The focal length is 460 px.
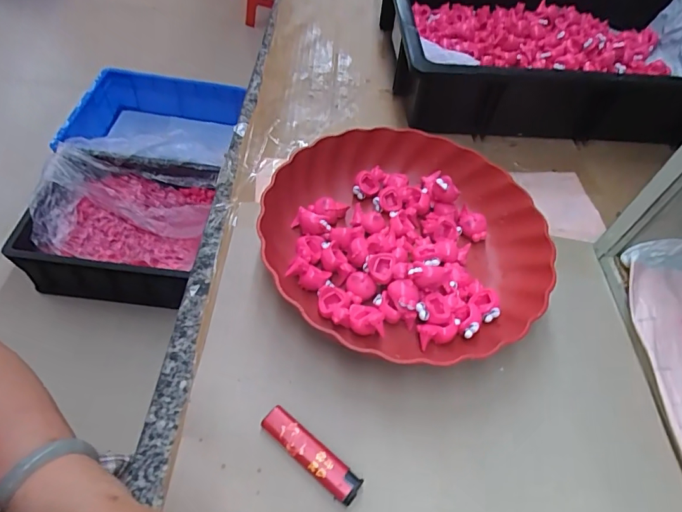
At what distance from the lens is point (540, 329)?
39.3 cm

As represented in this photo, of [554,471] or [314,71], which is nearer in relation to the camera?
[554,471]

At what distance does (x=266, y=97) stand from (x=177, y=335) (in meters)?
0.337

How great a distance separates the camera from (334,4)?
742 mm

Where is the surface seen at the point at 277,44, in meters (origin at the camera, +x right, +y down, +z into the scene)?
(-0.091, -0.301, 0.657)

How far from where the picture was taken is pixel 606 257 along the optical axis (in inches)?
17.65

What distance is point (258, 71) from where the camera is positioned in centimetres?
60.0

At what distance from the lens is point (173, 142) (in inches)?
52.85

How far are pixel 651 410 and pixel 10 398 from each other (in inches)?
18.45

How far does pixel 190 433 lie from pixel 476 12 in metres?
0.713

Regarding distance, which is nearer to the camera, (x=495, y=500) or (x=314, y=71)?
(x=495, y=500)

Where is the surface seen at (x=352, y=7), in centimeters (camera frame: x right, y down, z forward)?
(1.9, -39.4, 73.3)

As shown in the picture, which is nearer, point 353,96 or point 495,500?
point 495,500

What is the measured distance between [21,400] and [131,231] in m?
0.997

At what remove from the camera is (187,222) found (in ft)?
4.083

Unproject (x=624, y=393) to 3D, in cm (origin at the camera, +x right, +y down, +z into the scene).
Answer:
(22.4, 10.9, 36.6)

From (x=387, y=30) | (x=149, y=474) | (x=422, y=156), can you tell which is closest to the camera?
(x=149, y=474)

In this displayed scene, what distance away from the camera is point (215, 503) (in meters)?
0.295

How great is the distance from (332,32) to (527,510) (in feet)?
2.329

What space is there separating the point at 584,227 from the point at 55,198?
124.4 cm

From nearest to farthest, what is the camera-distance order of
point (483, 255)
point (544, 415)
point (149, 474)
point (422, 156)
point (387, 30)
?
point (149, 474)
point (544, 415)
point (483, 255)
point (422, 156)
point (387, 30)

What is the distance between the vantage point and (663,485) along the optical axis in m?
0.333

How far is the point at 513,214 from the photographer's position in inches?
17.30
